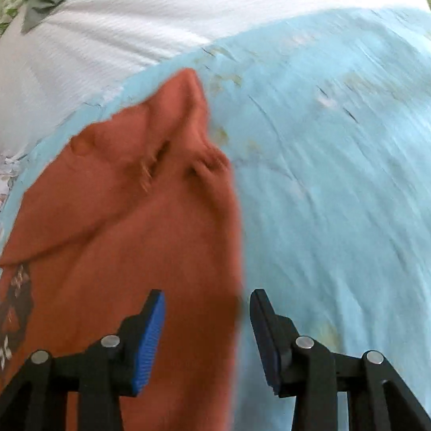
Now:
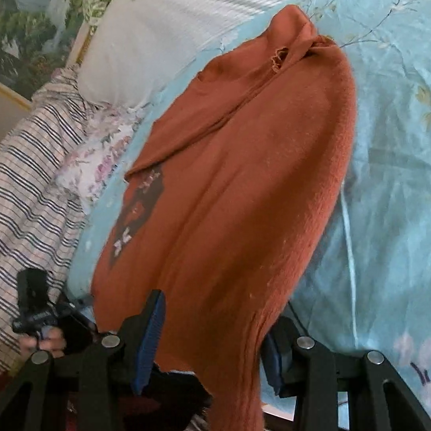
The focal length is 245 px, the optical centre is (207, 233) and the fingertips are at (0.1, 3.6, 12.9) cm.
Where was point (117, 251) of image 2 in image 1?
[3, 364]
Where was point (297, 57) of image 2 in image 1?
[176, 171]
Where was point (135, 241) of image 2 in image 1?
[16, 360]
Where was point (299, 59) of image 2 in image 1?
[178, 176]
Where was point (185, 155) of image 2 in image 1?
[53, 266]
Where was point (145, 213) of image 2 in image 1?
[19, 329]
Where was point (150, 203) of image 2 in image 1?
[23, 318]
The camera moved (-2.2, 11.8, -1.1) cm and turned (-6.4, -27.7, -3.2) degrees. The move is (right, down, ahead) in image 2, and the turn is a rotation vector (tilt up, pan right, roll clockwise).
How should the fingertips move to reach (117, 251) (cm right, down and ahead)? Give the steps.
Match in image 1: (3, 364)
Lens distortion: too large to triangulate
Depth by eye ≈ 35.5 cm
Right of the camera ≈ -13.6 cm
Down from the camera ≈ 2.8 cm
Offset = (right, down, depth) - fingertips = (-13.6, 2.8, 35.5) - (0.1, 3.6, 12.9) = (-13.7, -0.8, 22.6) cm
Between the fingers? no
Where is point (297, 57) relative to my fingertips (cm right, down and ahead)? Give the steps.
Match in image 1: (176, 171)
Lens distortion: too large to triangulate
Depth by eye ≈ 19.7 cm
Right of the camera ≈ 9.5 cm
Down from the camera ≈ -18.7 cm
Offset = (right, down, depth) - fingertips = (9.5, -18.7, 19.7) - (0.1, 3.6, 12.9) = (9.4, -22.3, 6.8) cm
Between the fingers? no
